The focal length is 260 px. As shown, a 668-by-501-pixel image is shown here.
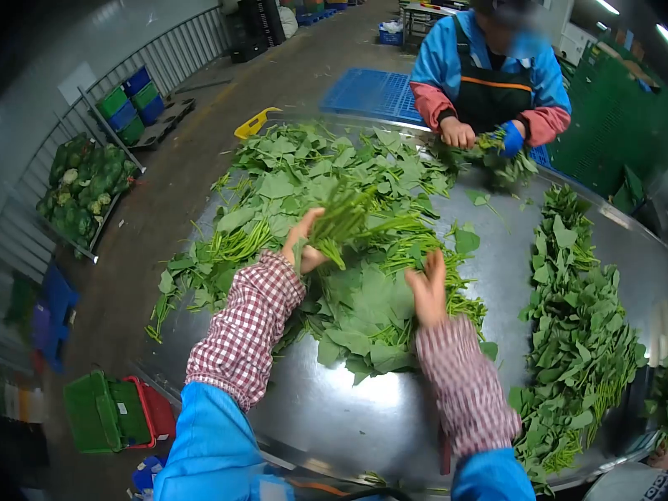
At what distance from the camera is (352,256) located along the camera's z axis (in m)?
0.546

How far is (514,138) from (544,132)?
0.129 metres

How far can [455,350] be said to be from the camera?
31.1 centimetres

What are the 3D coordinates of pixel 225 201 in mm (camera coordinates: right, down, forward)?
(-361, -165, 792)

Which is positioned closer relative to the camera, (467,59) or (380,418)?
(380,418)

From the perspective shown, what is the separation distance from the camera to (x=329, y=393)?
0.514 metres

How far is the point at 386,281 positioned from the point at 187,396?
402mm

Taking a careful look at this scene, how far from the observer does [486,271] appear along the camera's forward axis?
0.598m

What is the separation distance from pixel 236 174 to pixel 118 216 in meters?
2.338

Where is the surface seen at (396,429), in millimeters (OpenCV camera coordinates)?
(137, 398, 459)

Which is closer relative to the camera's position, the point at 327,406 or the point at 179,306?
the point at 327,406

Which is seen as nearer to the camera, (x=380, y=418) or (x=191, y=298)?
(x=380, y=418)

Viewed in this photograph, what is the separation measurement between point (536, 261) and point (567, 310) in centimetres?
17.2

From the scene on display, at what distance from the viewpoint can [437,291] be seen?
0.359m

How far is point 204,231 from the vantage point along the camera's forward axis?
0.753 m

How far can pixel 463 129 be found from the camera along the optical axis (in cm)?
58.2

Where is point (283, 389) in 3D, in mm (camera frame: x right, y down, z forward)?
(-118, 320, 525)

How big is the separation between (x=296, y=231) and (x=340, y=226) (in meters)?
0.070

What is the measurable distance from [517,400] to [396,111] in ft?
7.168

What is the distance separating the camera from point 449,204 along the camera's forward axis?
703mm

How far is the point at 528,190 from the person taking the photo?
685mm
